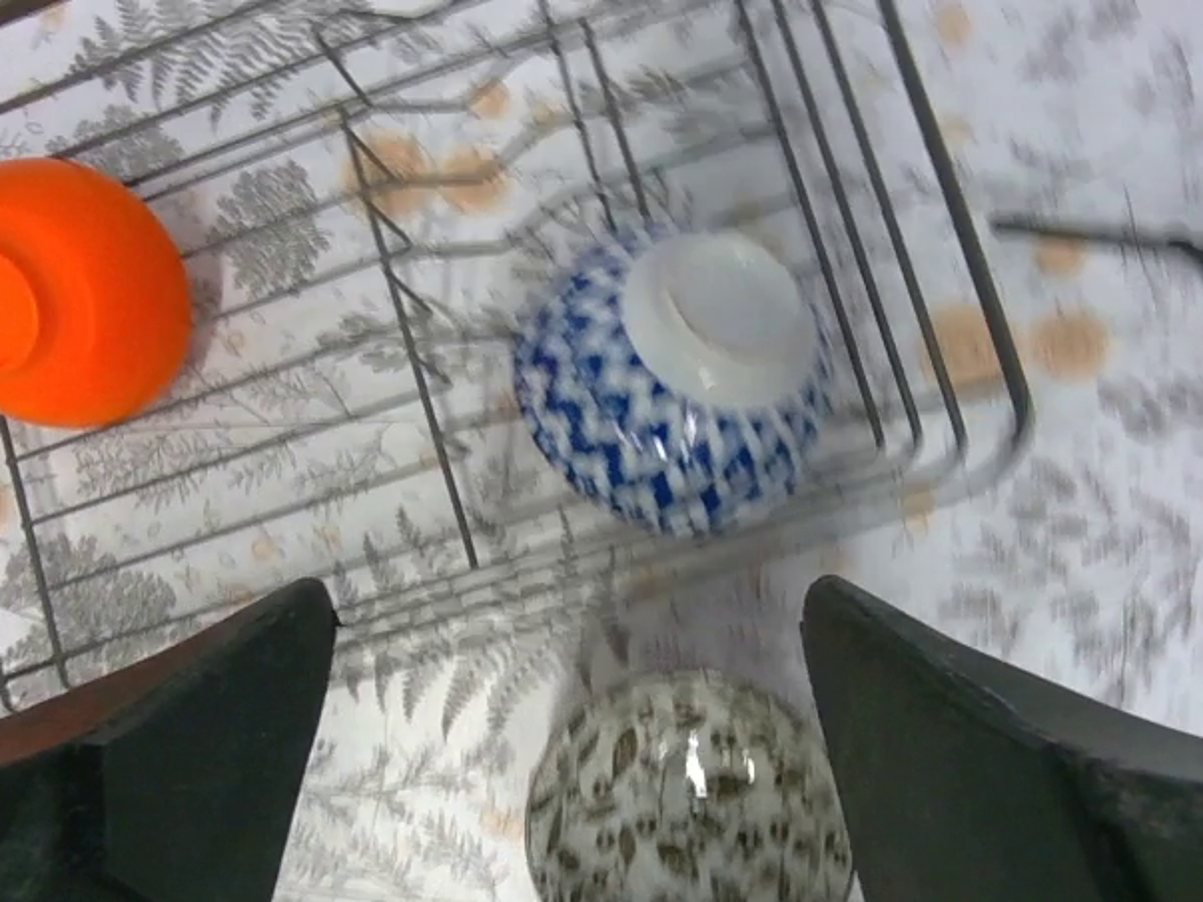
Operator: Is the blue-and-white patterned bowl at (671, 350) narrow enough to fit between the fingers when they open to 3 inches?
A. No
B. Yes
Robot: A.
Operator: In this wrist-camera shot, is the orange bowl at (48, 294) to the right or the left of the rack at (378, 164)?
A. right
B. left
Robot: B.
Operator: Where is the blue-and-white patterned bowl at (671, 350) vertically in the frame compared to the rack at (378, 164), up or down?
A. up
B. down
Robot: B.
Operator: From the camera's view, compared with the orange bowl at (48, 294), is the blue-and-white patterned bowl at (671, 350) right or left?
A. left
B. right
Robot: B.
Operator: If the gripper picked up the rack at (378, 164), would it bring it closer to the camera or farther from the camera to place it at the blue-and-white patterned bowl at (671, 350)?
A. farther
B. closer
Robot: B.
